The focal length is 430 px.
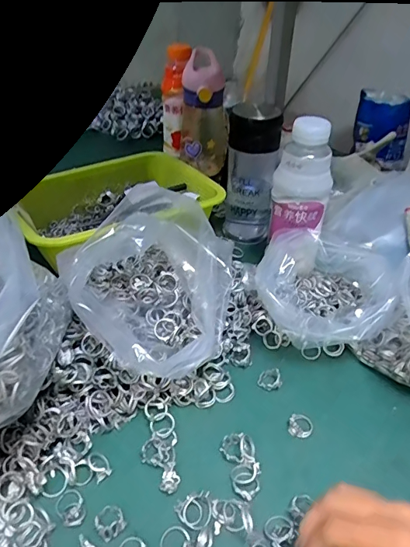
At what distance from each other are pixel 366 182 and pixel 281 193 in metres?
0.294

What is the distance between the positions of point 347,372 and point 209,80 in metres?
0.478

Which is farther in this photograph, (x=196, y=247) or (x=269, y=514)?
(x=196, y=247)

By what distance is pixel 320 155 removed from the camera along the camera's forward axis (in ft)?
1.553

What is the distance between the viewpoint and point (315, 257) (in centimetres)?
49.2

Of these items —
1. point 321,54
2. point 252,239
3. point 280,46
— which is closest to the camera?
point 252,239

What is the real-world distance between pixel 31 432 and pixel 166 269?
187 millimetres

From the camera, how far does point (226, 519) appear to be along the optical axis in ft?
1.080

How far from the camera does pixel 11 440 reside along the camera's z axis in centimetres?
34.4

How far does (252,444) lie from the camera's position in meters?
0.376

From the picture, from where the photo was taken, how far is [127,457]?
372mm

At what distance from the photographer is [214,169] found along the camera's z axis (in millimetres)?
772

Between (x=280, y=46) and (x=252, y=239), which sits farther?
(x=280, y=46)

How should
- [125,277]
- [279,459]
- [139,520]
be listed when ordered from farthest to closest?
[125,277]
[279,459]
[139,520]

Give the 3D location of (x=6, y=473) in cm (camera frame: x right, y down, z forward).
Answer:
(-15.4, 15.5, 33.7)

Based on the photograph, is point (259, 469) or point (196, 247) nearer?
point (259, 469)

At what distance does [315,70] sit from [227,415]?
7.296 feet

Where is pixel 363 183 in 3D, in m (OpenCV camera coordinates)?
(0.263, -0.149, 0.724)

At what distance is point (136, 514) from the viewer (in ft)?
1.088

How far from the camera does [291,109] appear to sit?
8.488 ft

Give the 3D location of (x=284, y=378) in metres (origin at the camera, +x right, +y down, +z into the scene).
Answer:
(0.079, 0.104, 0.431)

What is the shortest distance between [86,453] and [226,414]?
0.417ft

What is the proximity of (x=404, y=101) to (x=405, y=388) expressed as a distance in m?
1.757
